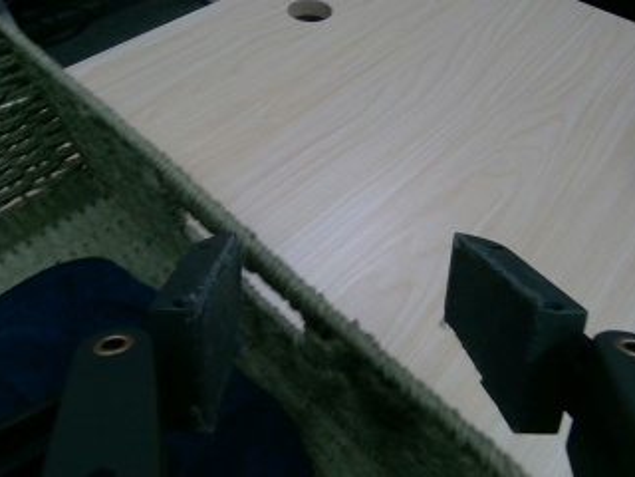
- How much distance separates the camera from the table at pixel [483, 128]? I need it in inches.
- 15 inches
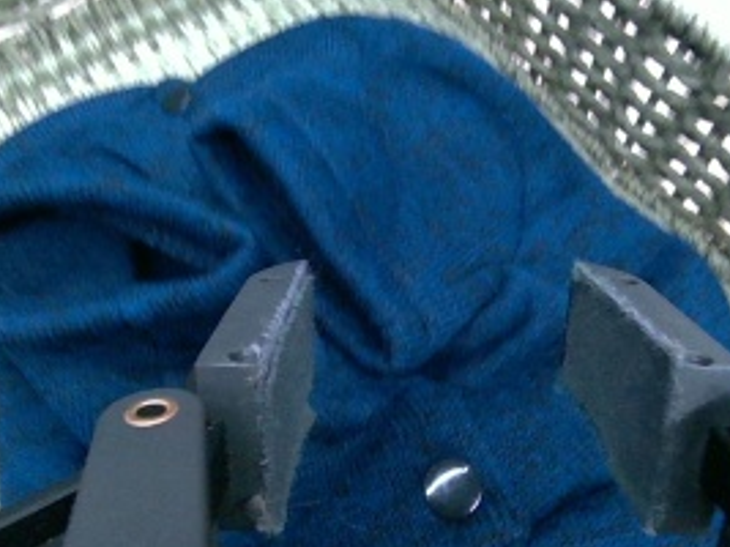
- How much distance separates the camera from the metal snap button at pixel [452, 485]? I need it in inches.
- 5 inches
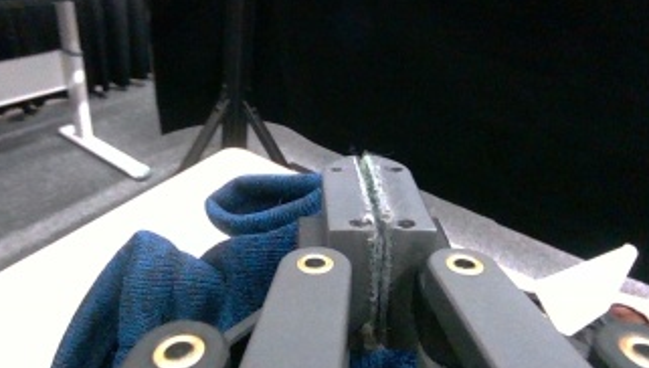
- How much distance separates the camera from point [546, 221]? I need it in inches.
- 52 inches
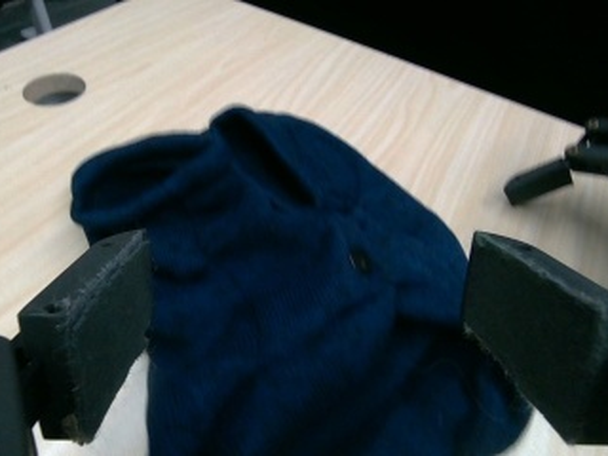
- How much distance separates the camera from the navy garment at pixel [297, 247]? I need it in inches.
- 8 inches
